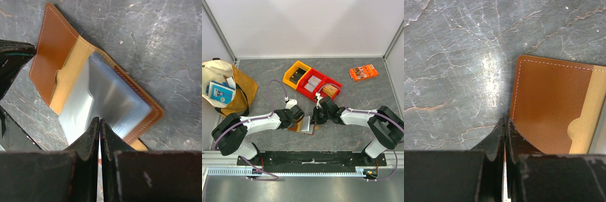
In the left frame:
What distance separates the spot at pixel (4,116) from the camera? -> ~33.2 centimeters
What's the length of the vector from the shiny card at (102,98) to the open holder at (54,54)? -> ~8.3 centimeters
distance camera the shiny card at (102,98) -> ~14.6 centimeters
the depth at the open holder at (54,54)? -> ~18.5 centimeters
